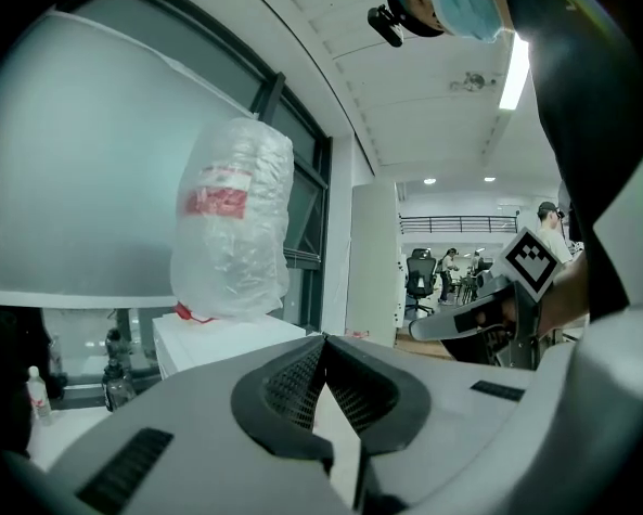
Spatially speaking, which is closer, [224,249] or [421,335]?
[421,335]

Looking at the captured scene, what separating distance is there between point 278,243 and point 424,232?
8.527 meters

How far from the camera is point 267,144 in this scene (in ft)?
1.061

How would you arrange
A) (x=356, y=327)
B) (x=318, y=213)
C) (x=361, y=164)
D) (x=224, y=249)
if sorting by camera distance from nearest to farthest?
1. (x=224, y=249)
2. (x=356, y=327)
3. (x=318, y=213)
4. (x=361, y=164)

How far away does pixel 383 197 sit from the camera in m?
1.493

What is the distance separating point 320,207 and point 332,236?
1.195ft

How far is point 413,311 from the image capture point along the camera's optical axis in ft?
10.289

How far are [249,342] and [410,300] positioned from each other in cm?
366.2

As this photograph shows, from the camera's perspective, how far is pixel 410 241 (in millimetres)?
7325

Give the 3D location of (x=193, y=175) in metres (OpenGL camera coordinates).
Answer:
(-0.271, 0.175, -0.274)

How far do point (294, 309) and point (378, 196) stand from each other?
1505 mm

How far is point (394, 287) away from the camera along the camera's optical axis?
1.349 metres

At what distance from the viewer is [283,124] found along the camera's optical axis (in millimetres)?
1368

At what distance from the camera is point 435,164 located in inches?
97.78

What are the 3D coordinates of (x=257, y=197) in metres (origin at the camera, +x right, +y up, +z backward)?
(-0.132, 0.124, -0.315)

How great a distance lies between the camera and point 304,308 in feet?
5.683

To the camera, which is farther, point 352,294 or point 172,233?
point 352,294

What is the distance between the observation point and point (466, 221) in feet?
20.265

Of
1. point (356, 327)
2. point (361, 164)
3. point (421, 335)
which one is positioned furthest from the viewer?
point (361, 164)

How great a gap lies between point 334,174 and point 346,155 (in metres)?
0.284

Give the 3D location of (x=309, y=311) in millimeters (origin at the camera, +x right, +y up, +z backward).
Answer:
(-128, -582, -1695)

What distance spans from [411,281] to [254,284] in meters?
3.234

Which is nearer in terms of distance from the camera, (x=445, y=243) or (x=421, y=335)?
(x=421, y=335)
